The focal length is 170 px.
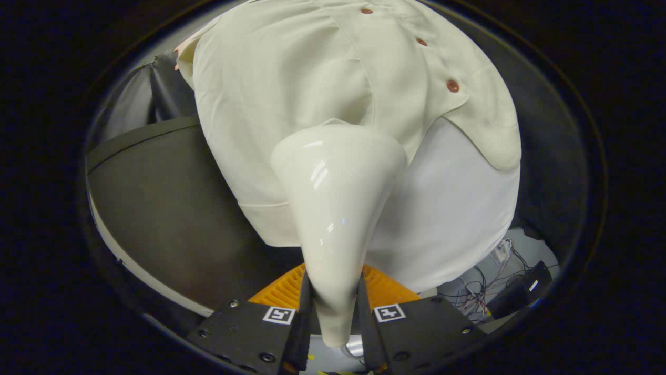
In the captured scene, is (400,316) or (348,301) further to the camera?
(348,301)

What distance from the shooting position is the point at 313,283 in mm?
104

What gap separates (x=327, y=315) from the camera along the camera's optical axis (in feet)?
0.297

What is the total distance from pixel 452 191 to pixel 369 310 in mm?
155

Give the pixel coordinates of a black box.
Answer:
[516, 296]

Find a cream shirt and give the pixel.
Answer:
(290, 88)

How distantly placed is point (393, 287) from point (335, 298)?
4.1 cm

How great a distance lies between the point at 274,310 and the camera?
0.194 feet

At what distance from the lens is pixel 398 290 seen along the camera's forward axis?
0.279 ft

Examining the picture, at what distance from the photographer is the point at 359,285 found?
0.098 m

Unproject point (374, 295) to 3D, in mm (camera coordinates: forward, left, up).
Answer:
(83, -25, -75)

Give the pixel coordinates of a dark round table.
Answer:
(165,209)

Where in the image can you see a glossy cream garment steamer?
(336, 193)

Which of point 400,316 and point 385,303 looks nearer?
point 400,316

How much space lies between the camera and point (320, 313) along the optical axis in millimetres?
92

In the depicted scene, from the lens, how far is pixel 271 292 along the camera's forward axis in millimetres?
85

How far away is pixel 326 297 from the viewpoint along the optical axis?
0.315 ft

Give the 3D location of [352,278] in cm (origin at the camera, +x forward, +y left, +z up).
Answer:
(10.2, -1.3, -7.1)

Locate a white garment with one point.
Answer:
(459, 209)

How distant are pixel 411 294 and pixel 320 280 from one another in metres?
0.062

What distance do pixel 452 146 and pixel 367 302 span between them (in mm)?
170
